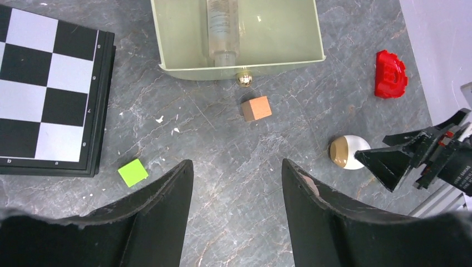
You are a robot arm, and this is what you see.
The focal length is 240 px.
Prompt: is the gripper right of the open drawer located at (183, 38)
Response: Yes

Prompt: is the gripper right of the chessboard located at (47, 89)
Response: Yes

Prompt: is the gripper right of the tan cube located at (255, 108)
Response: No

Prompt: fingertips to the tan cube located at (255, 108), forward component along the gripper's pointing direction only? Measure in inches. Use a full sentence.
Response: In the gripper's forward direction, the gap from the tips to the tan cube located at (255, 108) measures 6.5 in.

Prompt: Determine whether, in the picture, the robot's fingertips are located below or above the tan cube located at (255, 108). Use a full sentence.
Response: The robot's fingertips appear below the tan cube located at (255, 108) in the picture.

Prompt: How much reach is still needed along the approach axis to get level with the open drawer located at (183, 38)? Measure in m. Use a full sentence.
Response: Along the tool axis, the open drawer located at (183, 38) sits beyond the tool tip by 0.231 m.

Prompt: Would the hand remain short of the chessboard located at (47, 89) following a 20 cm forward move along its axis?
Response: No

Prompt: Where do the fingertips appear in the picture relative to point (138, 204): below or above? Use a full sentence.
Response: The fingertips appear above point (138, 204) in the picture.

